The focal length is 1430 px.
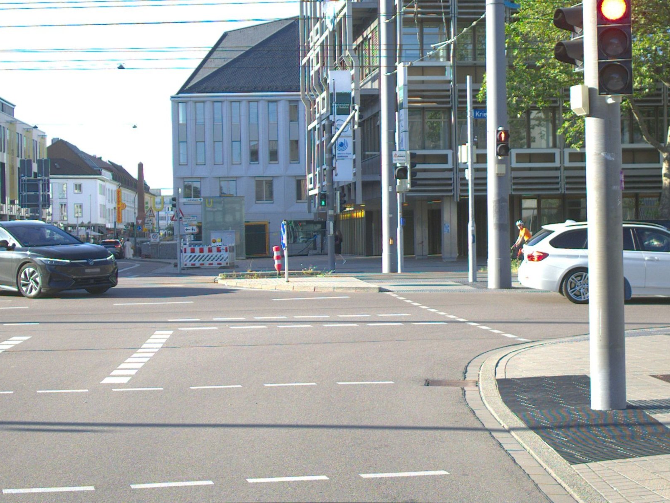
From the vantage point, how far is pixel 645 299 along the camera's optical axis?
26.4 m

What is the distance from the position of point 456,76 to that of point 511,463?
57.5 m

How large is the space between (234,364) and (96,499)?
7.43 meters

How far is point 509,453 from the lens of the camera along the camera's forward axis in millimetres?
9575

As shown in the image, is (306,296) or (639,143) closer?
(306,296)

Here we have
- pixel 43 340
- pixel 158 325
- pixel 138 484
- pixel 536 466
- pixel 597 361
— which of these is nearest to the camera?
pixel 138 484

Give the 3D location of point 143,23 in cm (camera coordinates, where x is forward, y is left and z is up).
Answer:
(3682, 493, 582)

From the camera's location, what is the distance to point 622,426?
35.0ft

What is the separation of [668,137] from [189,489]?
56627 millimetres

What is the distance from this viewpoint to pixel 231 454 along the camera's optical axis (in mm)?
9453

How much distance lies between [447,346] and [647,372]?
12.5 feet

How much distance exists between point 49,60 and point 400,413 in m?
26.8

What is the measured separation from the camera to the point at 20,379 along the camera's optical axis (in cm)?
1401

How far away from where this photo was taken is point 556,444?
9.86 meters

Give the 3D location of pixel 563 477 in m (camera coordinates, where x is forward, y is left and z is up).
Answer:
(8.71, -1.39, -1.36)

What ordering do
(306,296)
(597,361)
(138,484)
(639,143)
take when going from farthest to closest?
1. (639,143)
2. (306,296)
3. (597,361)
4. (138,484)

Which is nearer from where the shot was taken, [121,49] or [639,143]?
[121,49]

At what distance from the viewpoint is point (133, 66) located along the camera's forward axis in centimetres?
3708

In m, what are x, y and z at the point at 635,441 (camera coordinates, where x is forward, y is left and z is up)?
(9.93, -2.07, -1.30)

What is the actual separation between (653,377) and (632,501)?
20.1ft

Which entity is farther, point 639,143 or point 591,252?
point 639,143

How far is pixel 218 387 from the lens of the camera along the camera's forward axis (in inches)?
522

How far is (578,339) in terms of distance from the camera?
18.9 m
